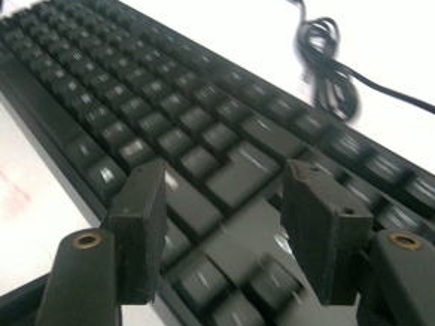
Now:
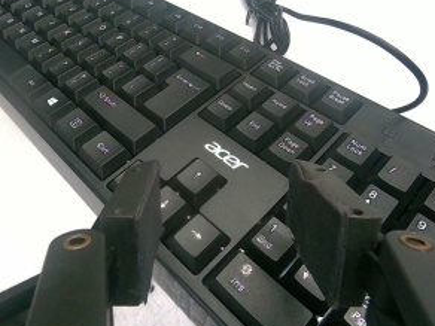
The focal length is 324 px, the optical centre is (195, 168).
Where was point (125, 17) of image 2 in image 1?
[178, 73]
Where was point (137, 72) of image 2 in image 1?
[196, 142]
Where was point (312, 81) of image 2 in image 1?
[392, 164]
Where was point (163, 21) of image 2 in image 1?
[220, 81]
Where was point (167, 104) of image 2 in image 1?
[231, 185]
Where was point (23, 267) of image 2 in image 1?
out of view
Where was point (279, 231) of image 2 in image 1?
out of view
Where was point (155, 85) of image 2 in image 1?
[216, 160]
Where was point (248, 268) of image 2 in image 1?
out of view
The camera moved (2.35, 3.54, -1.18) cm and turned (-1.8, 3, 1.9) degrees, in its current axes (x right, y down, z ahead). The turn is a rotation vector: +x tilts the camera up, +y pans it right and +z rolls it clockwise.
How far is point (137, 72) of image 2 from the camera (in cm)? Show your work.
Same point in image 1: (196, 142)
Lens distortion: small
With the camera's turn undone = (196, 142) rotated by (1.8, -3, -1.9) degrees = (178, 132)
Shift in y = 132 - 72 = 60 px
Pixels from centre = 132 - 168 = -36 px
Depth = (focal length * move down - pixels from centre * move ahead) / shift = (324 * 3.54 - (-36) * (-1.18)) / 60 = (1146.96 - 42.48) / 60 = 1104.48 / 60 = 18.4 cm
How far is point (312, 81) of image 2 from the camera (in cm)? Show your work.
Same point in image 1: (392, 164)
Lens distortion: small
With the camera's turn undone = (392, 164) rotated by (1.8, -3, -1.9) degrees = (369, 148)
Shift in y = 148 - 81 = 67 px
Pixels from centre = 148 - 168 = -20 px
Depth = (focal length * move down - pixels from centre * move ahead) / shift = (324 * 3.54 - (-20) * (-1.18)) / 67 = (1146.96 - 23.6) / 67 = 1123.36 / 67 = 16.8 cm
